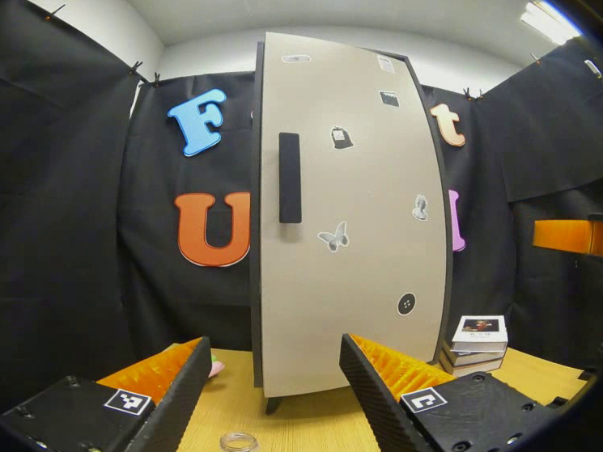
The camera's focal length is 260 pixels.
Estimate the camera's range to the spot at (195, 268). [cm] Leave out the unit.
81.5
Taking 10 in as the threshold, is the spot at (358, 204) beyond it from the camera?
yes
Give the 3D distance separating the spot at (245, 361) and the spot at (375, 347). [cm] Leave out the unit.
71.6
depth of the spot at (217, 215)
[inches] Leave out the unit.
32.9
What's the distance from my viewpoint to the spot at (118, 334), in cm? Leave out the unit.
69.4
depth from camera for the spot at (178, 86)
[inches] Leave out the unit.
35.3
